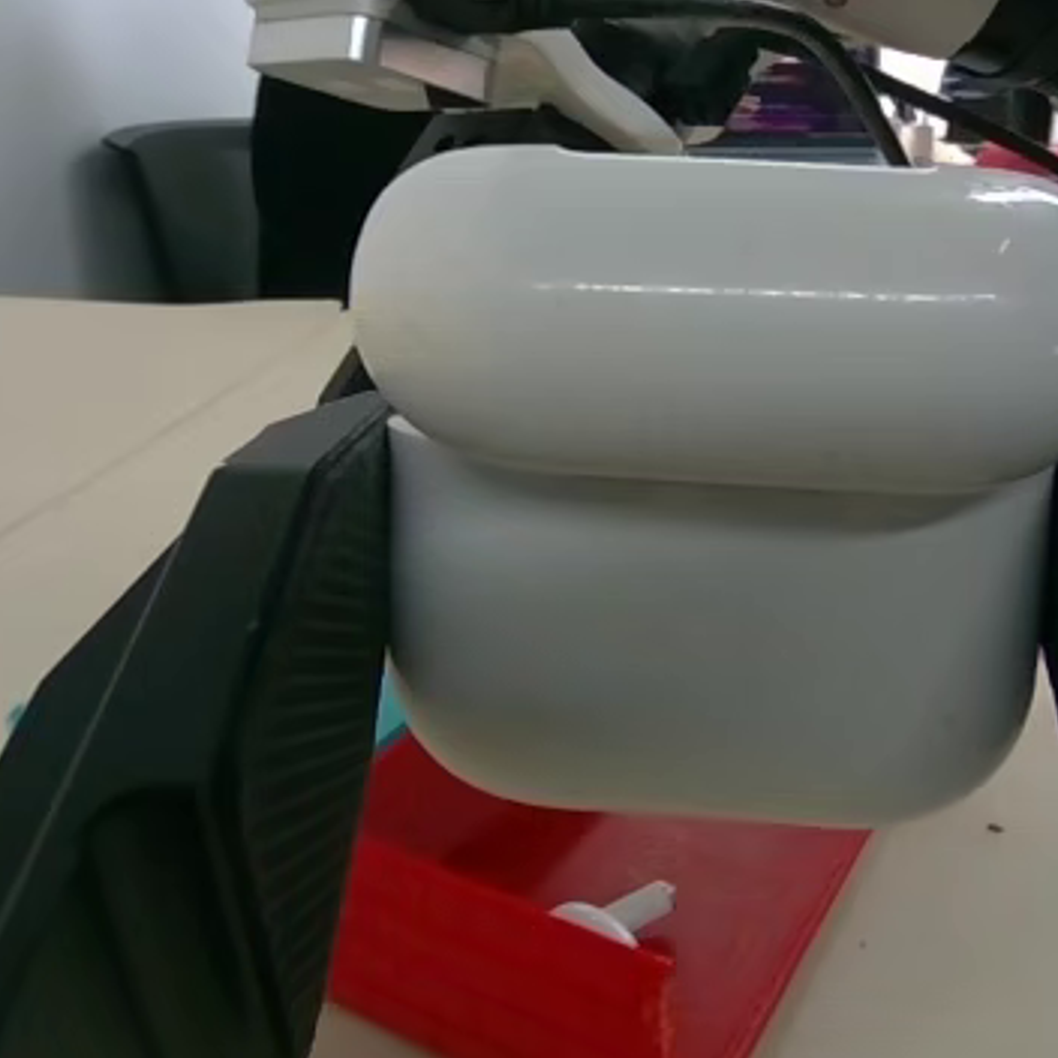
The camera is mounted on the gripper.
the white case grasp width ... 1.9 inches
